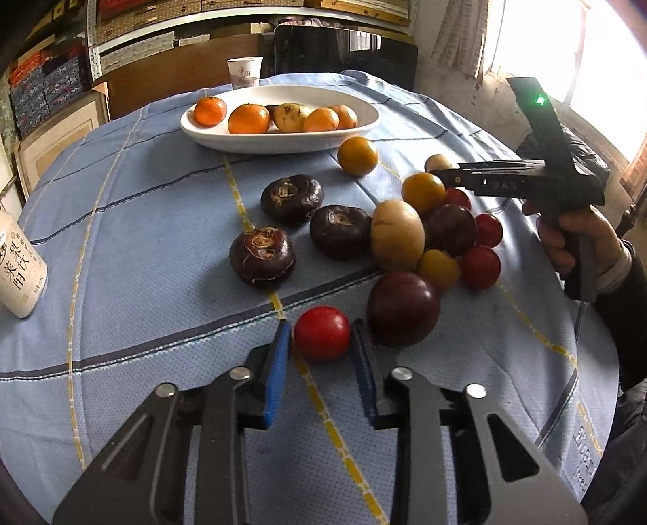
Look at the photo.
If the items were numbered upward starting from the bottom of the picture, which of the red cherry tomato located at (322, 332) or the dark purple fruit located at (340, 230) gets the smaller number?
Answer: The red cherry tomato
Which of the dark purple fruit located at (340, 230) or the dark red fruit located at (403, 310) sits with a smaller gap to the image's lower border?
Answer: The dark red fruit
